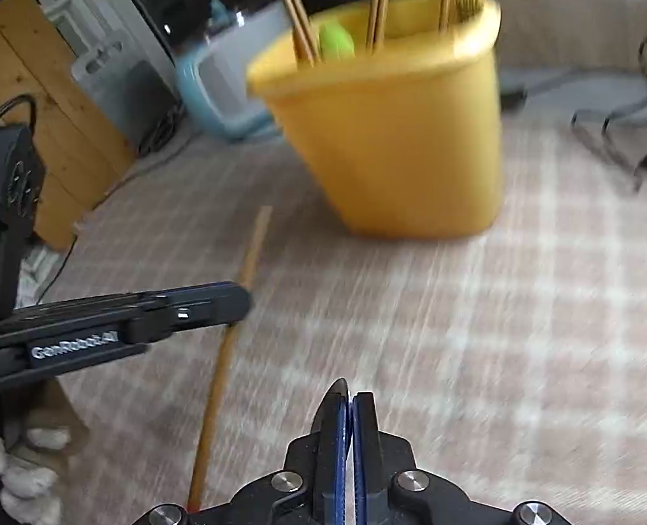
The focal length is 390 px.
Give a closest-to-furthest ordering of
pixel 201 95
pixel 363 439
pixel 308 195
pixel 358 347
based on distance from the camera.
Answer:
1. pixel 363 439
2. pixel 358 347
3. pixel 308 195
4. pixel 201 95

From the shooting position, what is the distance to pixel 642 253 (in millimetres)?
188

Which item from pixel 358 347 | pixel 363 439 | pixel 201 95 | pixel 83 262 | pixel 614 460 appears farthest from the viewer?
pixel 83 262

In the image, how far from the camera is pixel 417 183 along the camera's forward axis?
0.728ft

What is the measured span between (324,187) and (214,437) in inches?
7.15

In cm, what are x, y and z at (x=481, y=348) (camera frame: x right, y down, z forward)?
(8.7, 4.6, 19.9)

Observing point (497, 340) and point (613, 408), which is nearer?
point (613, 408)

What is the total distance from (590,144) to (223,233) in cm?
33.8

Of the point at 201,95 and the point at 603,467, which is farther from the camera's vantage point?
the point at 201,95

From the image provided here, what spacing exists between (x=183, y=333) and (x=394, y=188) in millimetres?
200

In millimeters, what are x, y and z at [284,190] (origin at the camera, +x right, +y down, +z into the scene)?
(-37, -69, 370)

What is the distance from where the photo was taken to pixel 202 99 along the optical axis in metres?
0.425

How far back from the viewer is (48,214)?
0.529m

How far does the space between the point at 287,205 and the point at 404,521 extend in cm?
31.1

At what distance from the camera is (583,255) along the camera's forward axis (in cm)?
20.6

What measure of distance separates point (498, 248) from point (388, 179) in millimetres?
84

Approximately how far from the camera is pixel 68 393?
0.327 m

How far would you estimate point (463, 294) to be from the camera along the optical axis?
226 millimetres

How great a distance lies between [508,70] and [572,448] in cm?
40.3

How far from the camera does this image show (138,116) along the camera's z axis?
0.663 metres

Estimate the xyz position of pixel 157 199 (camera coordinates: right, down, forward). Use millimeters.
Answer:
(-221, -88, 489)

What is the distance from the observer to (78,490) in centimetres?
24.6

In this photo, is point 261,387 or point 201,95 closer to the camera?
point 261,387
